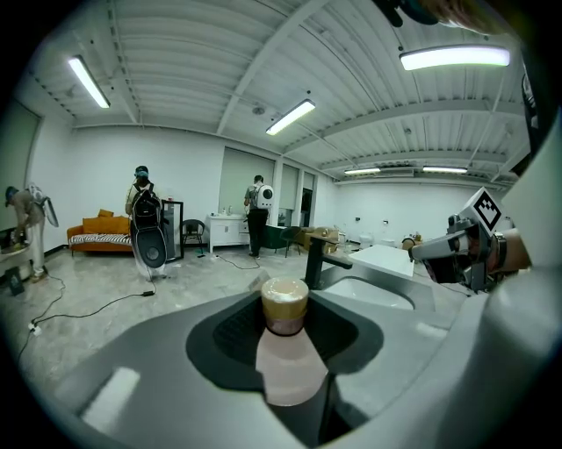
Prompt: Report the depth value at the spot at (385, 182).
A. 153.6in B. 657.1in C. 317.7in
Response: A. 153.6in

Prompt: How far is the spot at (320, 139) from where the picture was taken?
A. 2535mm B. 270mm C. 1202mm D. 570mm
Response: A. 2535mm

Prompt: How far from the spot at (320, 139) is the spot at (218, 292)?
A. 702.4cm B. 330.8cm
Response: B. 330.8cm

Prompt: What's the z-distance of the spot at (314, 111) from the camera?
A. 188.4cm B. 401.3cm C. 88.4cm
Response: A. 188.4cm

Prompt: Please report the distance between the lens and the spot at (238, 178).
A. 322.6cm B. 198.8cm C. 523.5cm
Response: A. 322.6cm

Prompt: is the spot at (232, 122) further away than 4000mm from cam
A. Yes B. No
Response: B. No

